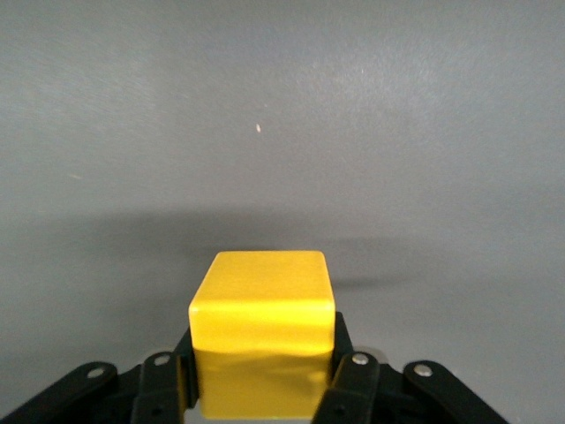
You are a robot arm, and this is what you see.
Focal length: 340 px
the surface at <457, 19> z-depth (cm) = 21.1
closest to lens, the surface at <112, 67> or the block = block
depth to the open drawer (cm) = not visible
